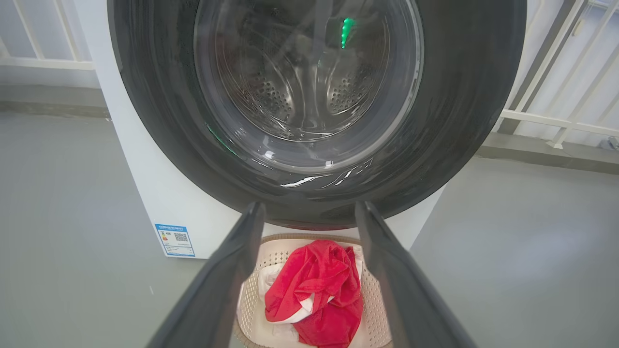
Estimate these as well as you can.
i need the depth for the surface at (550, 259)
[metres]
0.793 meters.

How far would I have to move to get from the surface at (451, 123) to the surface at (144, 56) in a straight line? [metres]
About 0.433 meters apart.

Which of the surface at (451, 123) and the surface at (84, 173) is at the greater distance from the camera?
The more distant is the surface at (84, 173).

